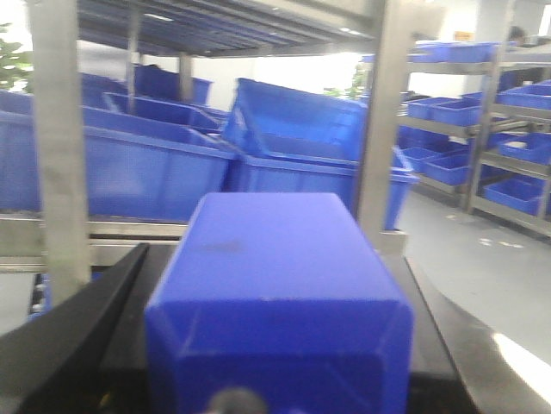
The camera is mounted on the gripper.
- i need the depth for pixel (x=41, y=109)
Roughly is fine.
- Roughly 25 inches.
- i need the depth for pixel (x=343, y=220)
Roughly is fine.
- Roughly 4 inches.
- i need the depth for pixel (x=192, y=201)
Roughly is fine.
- Roughly 36 inches.
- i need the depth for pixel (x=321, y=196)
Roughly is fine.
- Roughly 4 inches.
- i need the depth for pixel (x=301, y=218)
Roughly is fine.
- Roughly 4 inches.
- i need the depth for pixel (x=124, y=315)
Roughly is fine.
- Roughly 3 inches.
